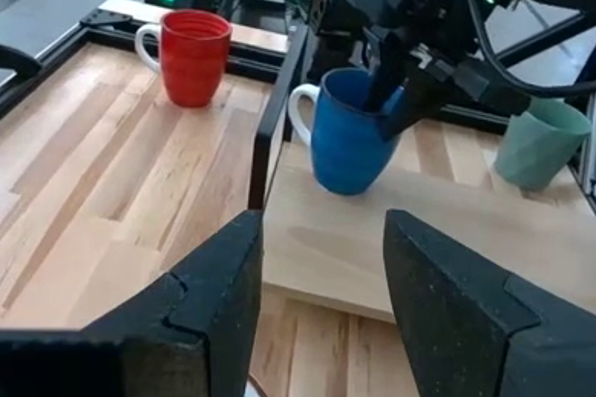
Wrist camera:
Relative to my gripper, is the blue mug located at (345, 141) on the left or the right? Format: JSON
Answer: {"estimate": "right"}
